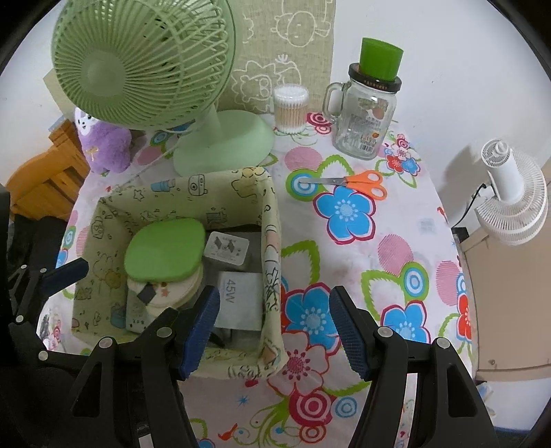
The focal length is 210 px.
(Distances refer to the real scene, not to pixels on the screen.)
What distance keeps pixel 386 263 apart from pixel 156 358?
0.247 m

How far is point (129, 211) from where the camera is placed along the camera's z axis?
190mm

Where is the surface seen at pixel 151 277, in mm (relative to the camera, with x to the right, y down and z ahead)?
(-111, 38, 167)

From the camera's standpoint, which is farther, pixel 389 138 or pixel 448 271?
pixel 389 138

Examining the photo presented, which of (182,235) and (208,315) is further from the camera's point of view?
(182,235)

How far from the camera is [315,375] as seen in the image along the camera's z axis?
0.599 feet

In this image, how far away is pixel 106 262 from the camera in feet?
0.580

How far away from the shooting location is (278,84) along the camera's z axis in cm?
31.3

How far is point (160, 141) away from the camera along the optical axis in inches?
13.90

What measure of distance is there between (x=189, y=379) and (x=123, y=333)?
9.2 cm

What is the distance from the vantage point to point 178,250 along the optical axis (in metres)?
0.180

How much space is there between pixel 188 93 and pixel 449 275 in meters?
0.367

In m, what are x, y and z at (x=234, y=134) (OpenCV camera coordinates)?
(-0.063, -0.159, 0.303)

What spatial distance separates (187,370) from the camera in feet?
0.208

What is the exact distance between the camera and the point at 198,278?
175 millimetres

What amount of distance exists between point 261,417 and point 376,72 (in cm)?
41.0

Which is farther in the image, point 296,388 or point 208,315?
point 296,388

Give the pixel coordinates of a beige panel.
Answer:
(506, 345)
